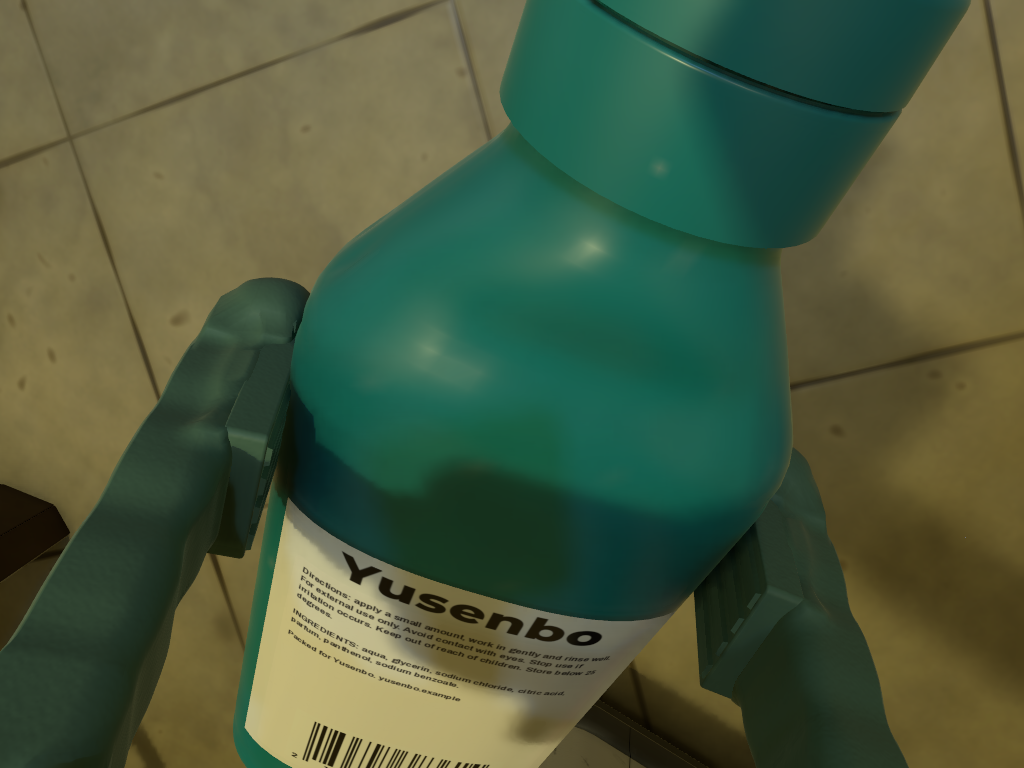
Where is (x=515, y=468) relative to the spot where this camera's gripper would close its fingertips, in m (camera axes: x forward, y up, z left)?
(-0.039, -0.002, 0.000)

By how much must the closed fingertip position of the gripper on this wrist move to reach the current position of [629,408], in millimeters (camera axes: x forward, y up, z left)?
(-43, 6, -14)

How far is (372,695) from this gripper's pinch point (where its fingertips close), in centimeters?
5.6

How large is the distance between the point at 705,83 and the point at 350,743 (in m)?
0.143

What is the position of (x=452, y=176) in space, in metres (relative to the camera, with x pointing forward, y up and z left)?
(0.094, 0.026, 0.007)

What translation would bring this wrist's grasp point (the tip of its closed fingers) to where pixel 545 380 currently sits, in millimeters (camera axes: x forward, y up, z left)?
(-45, 9, -4)

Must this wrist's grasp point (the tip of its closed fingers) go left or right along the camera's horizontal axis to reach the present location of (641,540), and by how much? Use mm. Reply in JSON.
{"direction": "right", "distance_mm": 18}

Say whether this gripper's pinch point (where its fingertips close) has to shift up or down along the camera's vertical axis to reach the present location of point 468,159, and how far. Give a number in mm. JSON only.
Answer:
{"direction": "up", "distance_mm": 37}

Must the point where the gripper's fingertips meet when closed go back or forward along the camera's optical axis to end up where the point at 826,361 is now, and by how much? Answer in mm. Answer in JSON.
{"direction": "forward", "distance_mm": 348}

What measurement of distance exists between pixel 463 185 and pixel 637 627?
7.6 cm

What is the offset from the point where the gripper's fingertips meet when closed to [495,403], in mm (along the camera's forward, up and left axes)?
(-43, 6, 2)

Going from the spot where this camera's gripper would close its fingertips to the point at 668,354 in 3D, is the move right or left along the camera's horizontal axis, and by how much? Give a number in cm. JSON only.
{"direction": "right", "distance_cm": 1.8}

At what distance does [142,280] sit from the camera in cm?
55.9

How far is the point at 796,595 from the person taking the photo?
10.3 cm

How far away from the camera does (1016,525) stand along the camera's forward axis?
0.481 m

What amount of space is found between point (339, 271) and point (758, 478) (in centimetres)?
6.3

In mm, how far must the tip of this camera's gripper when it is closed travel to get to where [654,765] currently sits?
408

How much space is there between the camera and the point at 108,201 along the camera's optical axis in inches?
21.76

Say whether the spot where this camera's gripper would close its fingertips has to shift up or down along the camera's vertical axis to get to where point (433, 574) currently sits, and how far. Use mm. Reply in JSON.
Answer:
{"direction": "down", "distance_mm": 20}

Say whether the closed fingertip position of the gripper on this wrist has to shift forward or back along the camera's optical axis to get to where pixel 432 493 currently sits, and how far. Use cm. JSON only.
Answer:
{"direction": "back", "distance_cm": 3.4}
